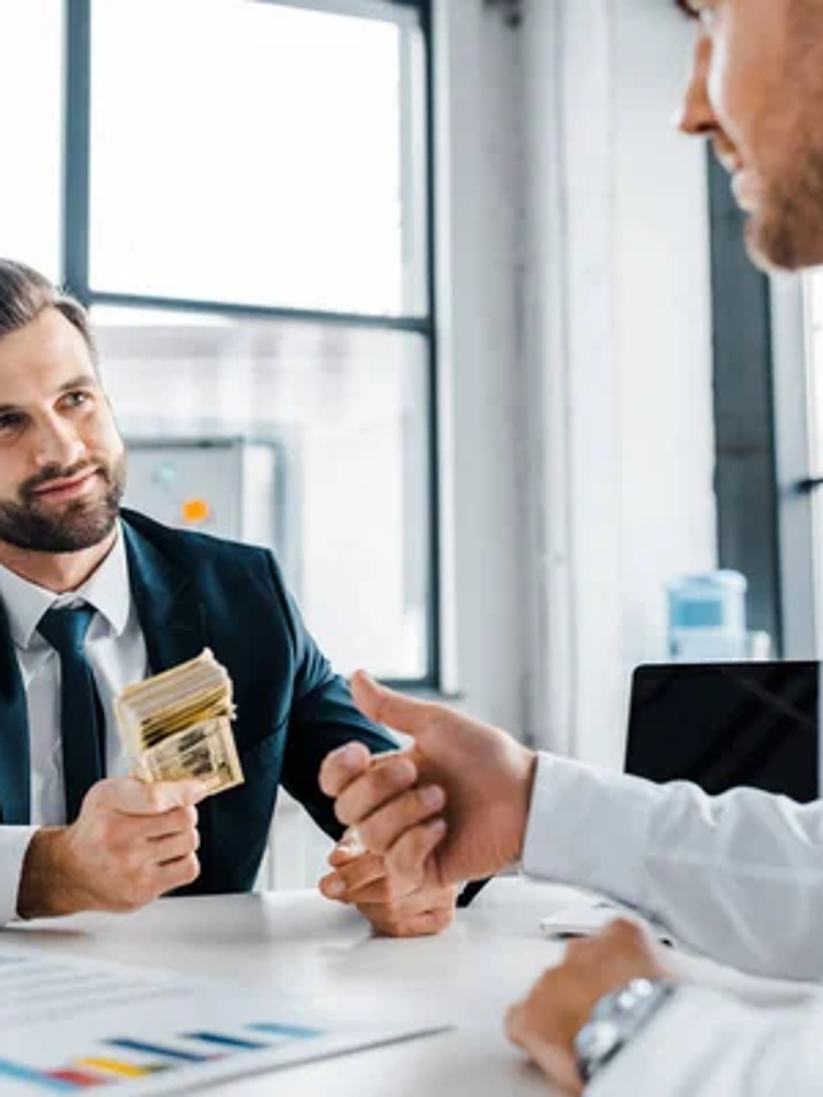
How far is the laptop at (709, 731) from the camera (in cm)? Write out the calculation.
Edge pixels: (626, 733), (818, 733)
Physical span ≈ 19.9 cm
Span in pixels = 818 - 626 = 192 px
Focal length ≈ 1440 px
Distance from the camera = focal length * physical span / span in pixels = 1440 * 19.9 / 192 = 149.2 cm
